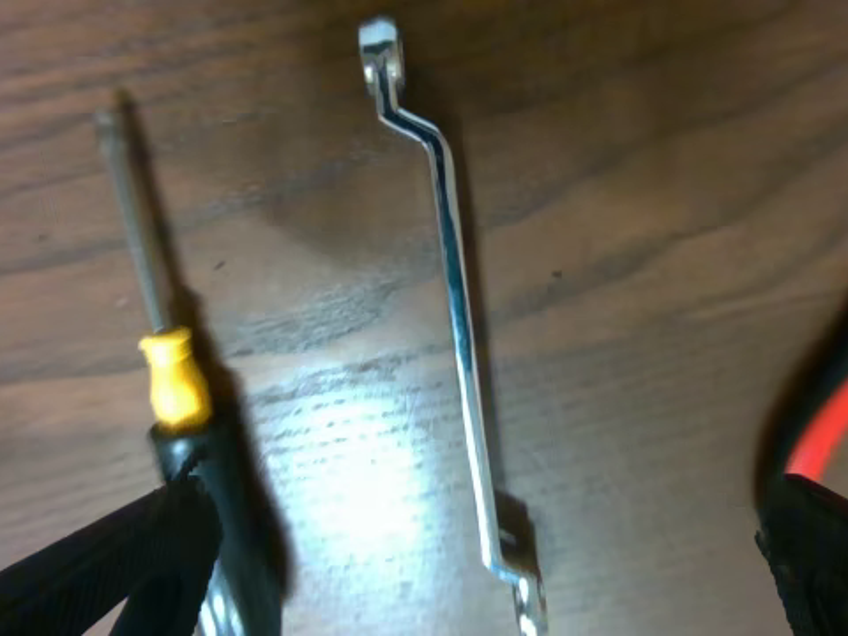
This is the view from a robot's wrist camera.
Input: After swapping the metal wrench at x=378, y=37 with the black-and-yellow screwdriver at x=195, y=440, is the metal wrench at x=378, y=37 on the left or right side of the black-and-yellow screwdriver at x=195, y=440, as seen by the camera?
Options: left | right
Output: left
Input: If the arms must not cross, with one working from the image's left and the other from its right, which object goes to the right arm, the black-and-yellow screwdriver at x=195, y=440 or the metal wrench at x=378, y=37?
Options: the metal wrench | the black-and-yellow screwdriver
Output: the metal wrench
